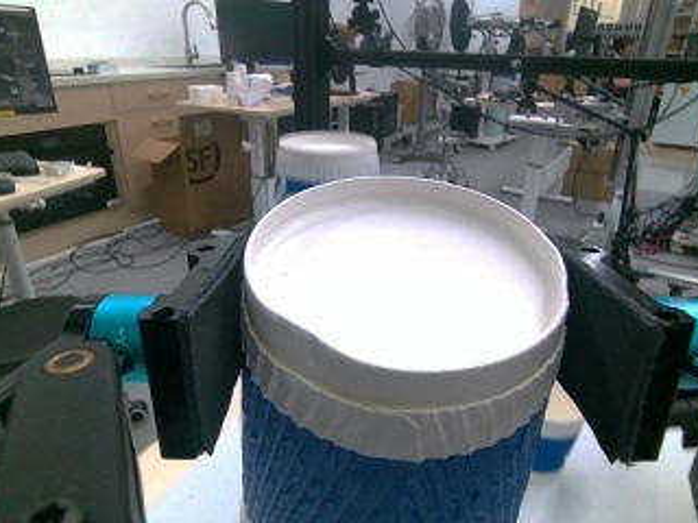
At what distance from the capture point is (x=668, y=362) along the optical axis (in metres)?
0.07

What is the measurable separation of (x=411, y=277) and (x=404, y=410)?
3.1cm

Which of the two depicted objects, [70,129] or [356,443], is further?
[70,129]

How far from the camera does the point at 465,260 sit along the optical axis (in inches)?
3.84

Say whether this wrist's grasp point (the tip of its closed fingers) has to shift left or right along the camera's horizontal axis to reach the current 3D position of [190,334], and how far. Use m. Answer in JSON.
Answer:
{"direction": "left", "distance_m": 0.034}

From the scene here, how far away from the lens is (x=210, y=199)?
2.62 meters

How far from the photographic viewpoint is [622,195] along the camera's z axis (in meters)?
1.70

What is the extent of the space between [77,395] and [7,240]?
194.3 cm

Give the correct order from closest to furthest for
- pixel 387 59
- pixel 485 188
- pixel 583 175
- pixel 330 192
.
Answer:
pixel 330 192 → pixel 387 59 → pixel 583 175 → pixel 485 188

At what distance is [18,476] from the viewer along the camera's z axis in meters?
0.05

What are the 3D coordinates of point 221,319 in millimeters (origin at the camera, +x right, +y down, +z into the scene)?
(-23, 10, 84)

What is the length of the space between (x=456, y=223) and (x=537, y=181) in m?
2.77

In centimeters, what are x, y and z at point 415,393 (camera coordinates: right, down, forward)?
(1.0, 1.9, 6.8)

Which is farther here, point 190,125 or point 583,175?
point 583,175

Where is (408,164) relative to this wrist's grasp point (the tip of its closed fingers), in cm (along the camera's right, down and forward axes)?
(49.1, -81.9, 384.7)

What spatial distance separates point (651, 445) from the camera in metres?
0.08

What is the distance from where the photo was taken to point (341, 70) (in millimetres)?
1309

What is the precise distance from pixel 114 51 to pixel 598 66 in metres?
2.85

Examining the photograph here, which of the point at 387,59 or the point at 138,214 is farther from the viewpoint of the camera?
the point at 138,214

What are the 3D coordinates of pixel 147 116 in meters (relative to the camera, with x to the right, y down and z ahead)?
(-1.147, -0.825, 2.679)

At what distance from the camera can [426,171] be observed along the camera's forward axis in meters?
3.71

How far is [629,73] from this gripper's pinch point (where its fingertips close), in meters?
1.08

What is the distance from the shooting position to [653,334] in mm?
71

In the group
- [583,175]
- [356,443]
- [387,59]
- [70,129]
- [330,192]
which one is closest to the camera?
[356,443]

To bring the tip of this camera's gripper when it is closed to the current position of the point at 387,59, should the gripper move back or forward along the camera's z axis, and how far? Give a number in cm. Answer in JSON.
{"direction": "forward", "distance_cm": 110.6}

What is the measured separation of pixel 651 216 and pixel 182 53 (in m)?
3.19

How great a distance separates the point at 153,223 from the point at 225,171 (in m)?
0.57
